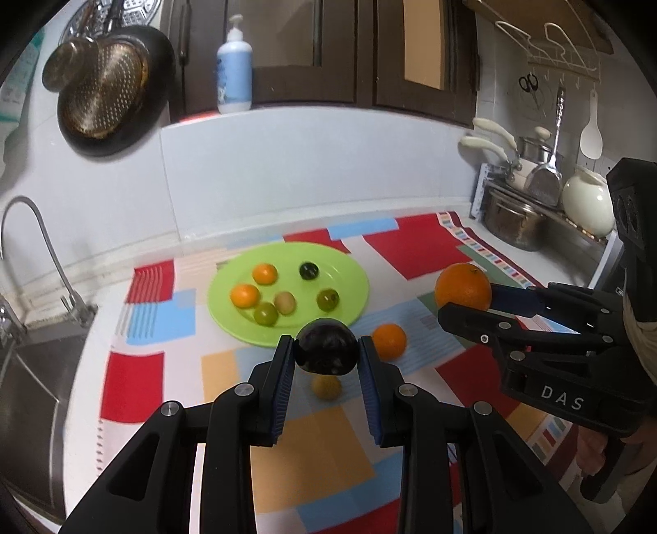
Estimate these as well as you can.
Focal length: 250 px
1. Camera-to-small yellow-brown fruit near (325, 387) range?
The camera is 21.3 cm from the small yellow-brown fruit near (325, 387).
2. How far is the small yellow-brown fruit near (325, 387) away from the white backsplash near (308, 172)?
That's roughly 35.8 cm.
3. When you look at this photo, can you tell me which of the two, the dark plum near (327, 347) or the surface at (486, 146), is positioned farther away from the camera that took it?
The surface at (486, 146) lies farther out.
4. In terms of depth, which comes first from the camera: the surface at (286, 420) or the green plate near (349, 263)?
I'd say the surface at (286, 420).
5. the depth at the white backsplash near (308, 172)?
It's about 42.3 cm away.
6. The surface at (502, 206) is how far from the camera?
Looks like 45.1 cm.
